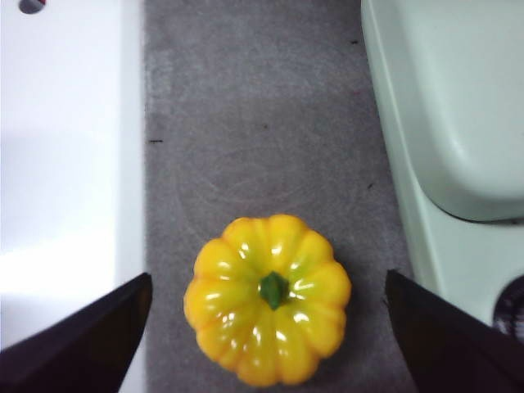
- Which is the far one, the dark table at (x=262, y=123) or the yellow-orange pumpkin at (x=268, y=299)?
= dark table
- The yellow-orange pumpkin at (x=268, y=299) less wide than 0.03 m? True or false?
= false
